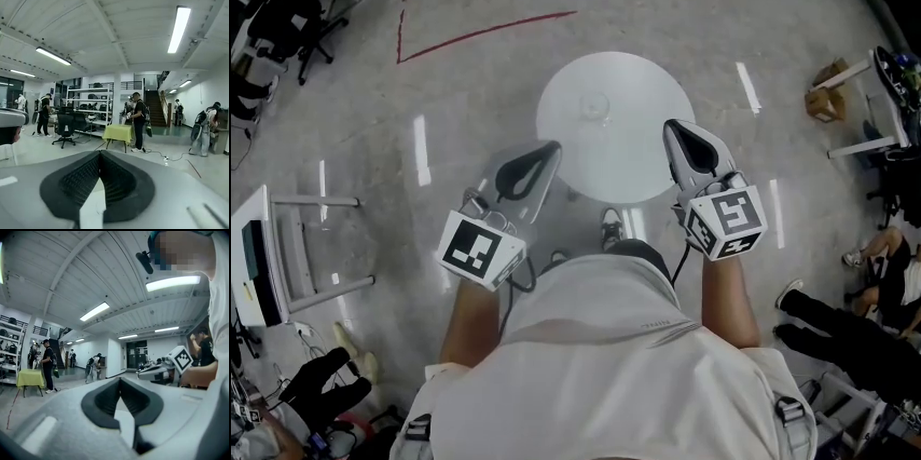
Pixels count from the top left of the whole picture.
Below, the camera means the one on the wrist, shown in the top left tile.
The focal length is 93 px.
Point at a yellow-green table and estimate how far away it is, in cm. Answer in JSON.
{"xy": [117, 134], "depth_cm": 239.9}
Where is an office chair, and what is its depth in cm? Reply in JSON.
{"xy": [65, 125], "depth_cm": 248.8}
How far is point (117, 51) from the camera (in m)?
2.425
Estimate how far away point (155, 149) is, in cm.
247.9
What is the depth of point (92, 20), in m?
1.570
